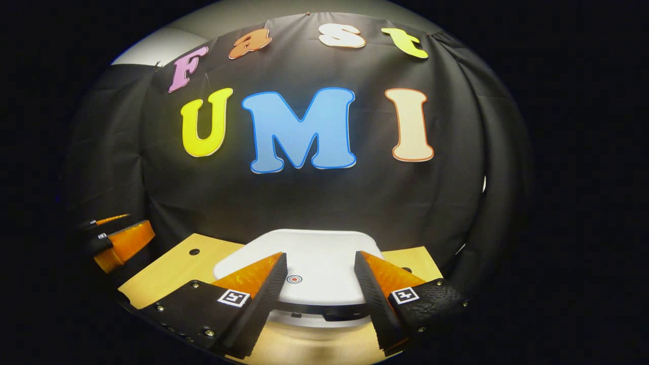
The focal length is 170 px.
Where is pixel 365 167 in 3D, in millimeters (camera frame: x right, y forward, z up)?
(132, 476, 66)

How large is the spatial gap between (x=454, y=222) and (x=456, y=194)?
147 mm

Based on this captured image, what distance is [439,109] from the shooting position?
405 mm

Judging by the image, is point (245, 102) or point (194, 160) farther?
point (194, 160)

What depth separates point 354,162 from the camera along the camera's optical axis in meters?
0.47

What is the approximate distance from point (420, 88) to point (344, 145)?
387 millimetres

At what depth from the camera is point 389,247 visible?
55.4 cm

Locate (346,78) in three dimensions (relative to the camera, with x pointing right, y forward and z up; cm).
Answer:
(7.6, 39.5, 37.9)

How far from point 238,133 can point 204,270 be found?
0.54m

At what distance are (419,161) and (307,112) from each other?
39.8 cm

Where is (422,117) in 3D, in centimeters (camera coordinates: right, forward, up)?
(33.8, 42.2, 26.3)

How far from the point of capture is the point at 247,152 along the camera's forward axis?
46.5 cm

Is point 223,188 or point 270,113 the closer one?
point 270,113

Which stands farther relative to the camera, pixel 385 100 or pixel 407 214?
pixel 407 214

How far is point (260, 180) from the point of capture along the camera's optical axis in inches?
19.31

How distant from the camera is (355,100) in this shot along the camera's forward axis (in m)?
0.42

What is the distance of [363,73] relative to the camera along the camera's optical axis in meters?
0.39

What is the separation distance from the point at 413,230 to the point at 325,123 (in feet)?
1.75

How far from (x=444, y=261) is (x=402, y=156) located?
652mm

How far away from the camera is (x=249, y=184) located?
1.626 feet

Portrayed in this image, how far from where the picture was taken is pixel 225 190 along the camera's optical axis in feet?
1.65
